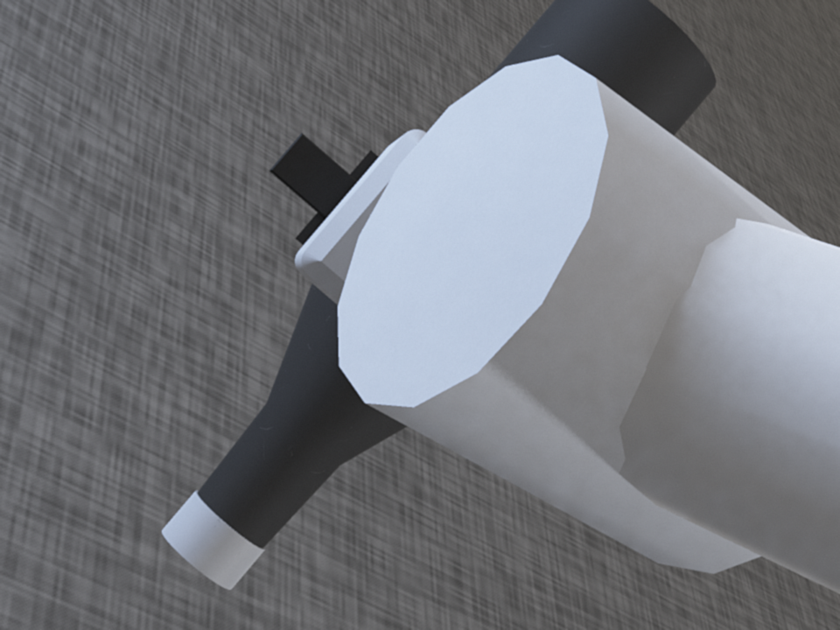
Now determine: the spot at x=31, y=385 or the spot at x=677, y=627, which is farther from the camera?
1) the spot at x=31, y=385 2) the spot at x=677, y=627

2

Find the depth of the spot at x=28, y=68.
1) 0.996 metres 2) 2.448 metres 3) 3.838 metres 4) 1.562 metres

1

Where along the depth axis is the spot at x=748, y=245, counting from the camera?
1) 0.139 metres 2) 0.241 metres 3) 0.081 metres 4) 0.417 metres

2

